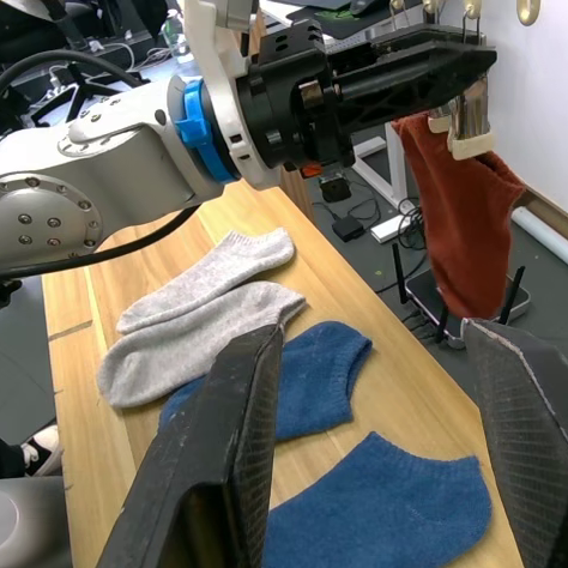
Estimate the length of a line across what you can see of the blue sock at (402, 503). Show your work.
Physical span ≈ 13.2 cm
Endpoints: (283, 503), (490, 503)
Apparent span = 490 - 283 = 207 px
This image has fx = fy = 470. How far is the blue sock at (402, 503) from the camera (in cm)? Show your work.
Depth = focal length · physical span / apparent span = 470 · 13.2 / 207 = 30.0 cm
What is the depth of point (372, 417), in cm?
34.8
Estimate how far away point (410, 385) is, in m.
0.360
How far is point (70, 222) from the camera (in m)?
0.227
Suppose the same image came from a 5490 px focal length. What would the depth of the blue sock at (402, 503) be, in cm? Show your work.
Depth = focal length · physical span / apparent span = 5490 · 13.2 / 207 = 350.1 cm
